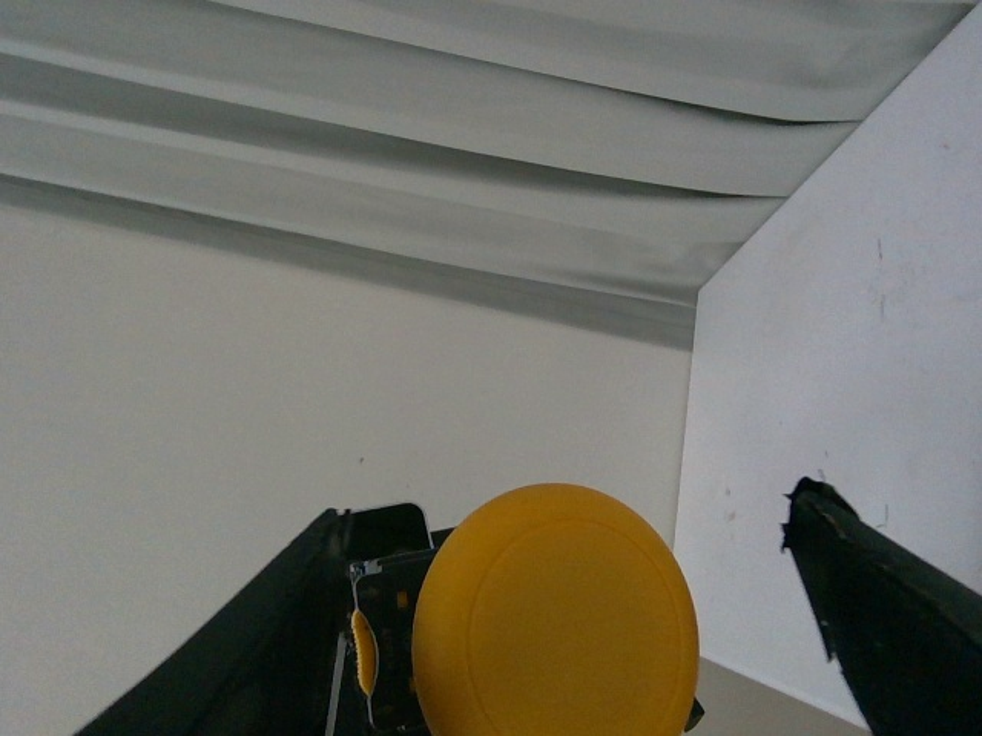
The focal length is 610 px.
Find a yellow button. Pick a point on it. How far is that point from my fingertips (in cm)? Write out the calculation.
Where the fingertips would meet: pixel (540, 512), depth ≈ 10.0 cm
Yellow button: pixel (554, 627), depth ≈ 7.6 cm
Forward = object depth - fingertip depth = 7.6 - 10.0 = -2.4 cm
Right of the fingertips ≈ 0.0 cm
Down from the fingertips ≈ 0.9 cm
Distance = √(forward² + right² + down²) = √((-2.4)² + 0.0² + 0.9²) = 2.6 cm
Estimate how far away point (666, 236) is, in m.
0.746
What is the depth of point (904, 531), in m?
0.406
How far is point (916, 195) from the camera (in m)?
0.451
